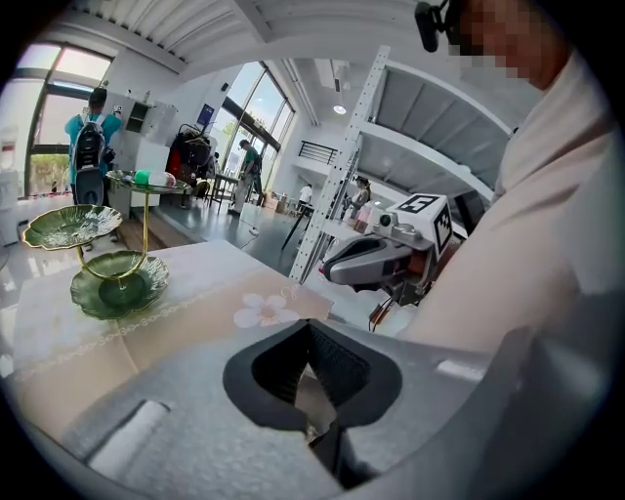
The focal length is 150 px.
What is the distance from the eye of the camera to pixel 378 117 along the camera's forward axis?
31.67 inches

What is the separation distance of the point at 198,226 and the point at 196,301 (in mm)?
2071

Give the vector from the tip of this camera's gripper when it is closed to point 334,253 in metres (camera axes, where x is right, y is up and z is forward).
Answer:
(0.025, 0.046, 0.081)

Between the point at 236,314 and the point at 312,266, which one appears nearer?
the point at 236,314

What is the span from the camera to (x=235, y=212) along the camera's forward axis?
10.585ft

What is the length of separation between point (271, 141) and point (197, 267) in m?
6.07

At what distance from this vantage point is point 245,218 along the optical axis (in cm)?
308.2

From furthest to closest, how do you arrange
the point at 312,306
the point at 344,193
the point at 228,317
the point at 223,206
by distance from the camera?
the point at 223,206 → the point at 344,193 → the point at 312,306 → the point at 228,317

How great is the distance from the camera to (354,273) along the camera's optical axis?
152mm

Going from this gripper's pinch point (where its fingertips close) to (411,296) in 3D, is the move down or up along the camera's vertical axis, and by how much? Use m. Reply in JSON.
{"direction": "down", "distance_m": 0.026}

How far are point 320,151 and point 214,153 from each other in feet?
16.04

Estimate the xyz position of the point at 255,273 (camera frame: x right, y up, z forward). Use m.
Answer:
(-0.204, -0.099, 0.536)

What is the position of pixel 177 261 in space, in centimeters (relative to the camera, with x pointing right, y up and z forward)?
(-44.9, -4.6, 40.3)

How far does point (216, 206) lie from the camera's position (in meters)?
3.13

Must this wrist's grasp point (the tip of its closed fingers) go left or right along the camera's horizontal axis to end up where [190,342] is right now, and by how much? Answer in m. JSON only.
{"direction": "left", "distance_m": 0.241}

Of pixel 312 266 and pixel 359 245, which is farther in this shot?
pixel 312 266

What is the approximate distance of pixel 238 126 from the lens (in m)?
3.29

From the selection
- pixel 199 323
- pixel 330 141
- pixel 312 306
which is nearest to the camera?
pixel 199 323

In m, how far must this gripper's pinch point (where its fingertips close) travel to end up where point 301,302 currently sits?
0.39

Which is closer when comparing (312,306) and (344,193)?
(312,306)

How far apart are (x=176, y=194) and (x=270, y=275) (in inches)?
135.91

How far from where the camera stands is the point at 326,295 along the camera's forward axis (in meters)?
0.77

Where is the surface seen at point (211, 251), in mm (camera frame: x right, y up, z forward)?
(-409, -15, 553)

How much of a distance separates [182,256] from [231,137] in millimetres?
4619

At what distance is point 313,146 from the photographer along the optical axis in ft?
19.82

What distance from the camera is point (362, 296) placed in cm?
89.2

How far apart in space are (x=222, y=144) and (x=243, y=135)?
35.29 inches
